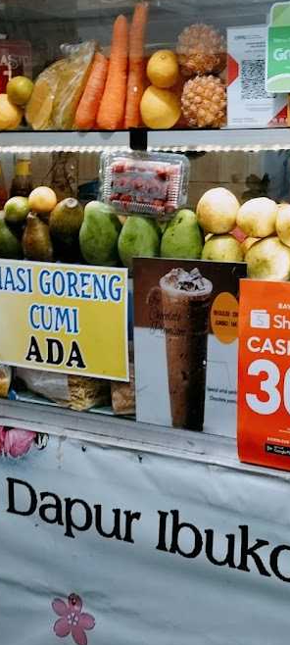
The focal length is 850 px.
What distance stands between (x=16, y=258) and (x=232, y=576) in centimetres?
116

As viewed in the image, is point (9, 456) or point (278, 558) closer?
point (278, 558)

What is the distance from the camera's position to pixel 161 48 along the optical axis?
8.02 ft

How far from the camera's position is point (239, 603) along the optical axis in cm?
229

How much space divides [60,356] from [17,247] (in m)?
0.38

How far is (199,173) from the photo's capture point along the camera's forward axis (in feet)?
7.96

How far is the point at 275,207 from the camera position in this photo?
2329 millimetres

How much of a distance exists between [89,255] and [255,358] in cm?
63

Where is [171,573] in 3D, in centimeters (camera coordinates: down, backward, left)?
(69, -237, -7)

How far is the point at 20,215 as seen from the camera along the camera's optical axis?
269 cm

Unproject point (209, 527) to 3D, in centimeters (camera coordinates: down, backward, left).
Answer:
(55, -230, -17)

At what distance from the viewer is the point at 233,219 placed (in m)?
2.39

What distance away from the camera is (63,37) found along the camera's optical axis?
8.56ft

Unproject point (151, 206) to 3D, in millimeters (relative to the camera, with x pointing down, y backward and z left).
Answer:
(-342, -2473, -19)

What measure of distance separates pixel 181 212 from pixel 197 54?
1.48ft

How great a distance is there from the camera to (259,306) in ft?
7.28

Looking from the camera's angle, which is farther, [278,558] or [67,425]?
[67,425]

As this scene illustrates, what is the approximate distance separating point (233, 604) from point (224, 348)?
2.22 feet

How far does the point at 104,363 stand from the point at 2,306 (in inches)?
15.8

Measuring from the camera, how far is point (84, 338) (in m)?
2.58
